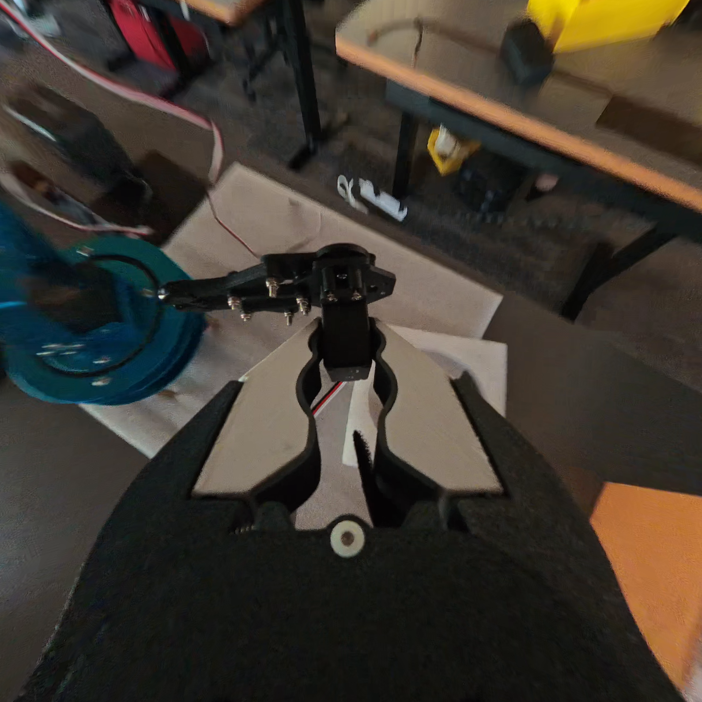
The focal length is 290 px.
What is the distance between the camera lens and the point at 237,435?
7.5 cm

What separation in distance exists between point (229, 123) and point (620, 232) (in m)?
2.266

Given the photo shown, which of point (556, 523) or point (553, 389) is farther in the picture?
point (553, 389)

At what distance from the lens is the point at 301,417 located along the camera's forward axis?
8.1 cm

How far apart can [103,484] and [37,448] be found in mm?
71

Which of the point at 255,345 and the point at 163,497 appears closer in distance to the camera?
the point at 163,497

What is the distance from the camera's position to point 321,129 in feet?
5.631

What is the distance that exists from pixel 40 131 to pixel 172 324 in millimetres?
269

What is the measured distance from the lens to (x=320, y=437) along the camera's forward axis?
0.797 ft

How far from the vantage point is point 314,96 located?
1.468 m

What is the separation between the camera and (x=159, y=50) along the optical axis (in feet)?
6.058

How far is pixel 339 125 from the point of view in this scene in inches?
67.84

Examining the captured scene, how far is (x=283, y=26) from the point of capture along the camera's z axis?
1655mm

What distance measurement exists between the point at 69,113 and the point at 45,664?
420mm

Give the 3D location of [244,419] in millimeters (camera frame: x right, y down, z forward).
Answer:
(-29, 19, 80)

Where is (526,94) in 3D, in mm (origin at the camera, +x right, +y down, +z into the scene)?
(417, -608, 699)

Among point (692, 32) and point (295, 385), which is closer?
point (295, 385)
